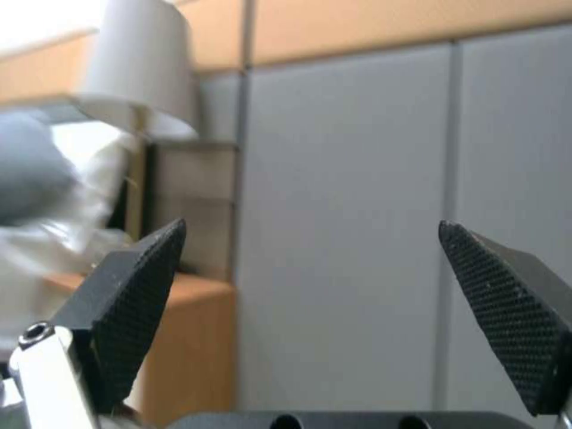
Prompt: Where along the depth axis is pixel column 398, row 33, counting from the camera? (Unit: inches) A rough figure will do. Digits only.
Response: 25

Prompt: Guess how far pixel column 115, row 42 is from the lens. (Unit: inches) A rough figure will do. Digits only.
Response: 27

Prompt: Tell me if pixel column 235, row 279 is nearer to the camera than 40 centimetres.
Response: No.

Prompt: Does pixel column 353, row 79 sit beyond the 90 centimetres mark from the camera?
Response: No.

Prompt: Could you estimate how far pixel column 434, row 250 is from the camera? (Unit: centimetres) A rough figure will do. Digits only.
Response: 59

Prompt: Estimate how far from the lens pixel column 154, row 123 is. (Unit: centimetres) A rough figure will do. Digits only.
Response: 91

